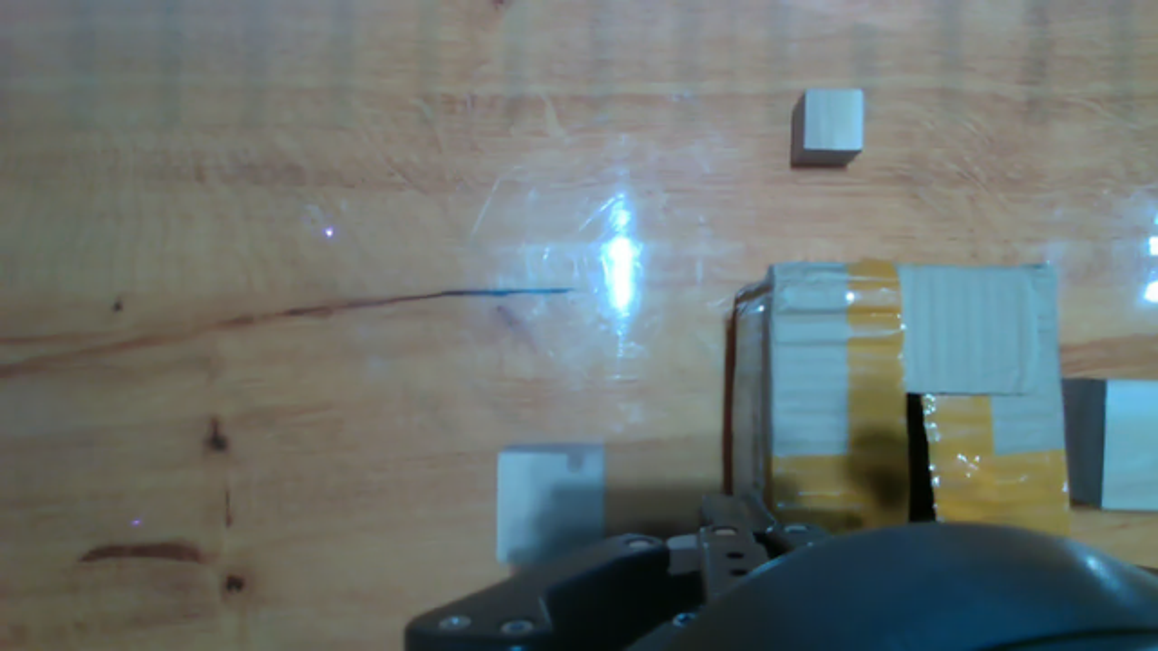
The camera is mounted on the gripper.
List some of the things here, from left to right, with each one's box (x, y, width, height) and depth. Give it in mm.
1. white square block: [496, 443, 108, 123]; 420 mm
2. cardboard box: [733, 262, 335, 270]; 308 mm
3. small white cube: [793, 89, 72, 77]; 398 mm

